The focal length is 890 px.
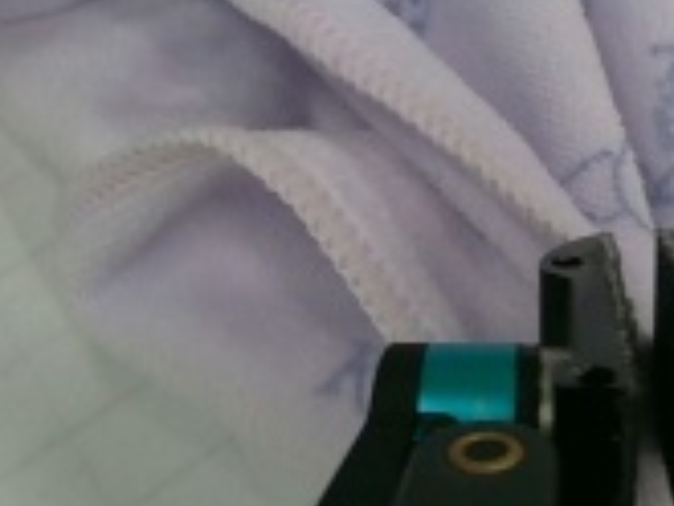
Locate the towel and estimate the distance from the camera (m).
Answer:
(353,14), 0.143 m

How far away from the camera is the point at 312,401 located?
156mm

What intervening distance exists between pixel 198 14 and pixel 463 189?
0.282 feet

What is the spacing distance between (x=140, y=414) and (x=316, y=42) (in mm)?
76

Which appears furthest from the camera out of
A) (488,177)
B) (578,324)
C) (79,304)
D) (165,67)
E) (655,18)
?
(165,67)

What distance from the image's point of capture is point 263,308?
166 mm

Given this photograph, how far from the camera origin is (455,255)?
152mm

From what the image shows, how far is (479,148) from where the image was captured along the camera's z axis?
13.4 centimetres

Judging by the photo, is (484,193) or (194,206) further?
(194,206)

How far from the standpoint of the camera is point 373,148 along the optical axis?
0.162 metres

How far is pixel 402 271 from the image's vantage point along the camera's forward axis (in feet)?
0.445

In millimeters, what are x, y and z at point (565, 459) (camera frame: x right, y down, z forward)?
(21, 19, 78)

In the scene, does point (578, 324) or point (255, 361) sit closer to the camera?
point (578, 324)

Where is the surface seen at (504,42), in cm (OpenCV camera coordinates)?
(2.9, -3.7, 15.3)

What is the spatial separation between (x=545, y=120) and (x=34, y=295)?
0.348 ft

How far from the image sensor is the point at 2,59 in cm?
21.2

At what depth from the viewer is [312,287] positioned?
165mm

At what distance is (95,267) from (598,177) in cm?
9.1
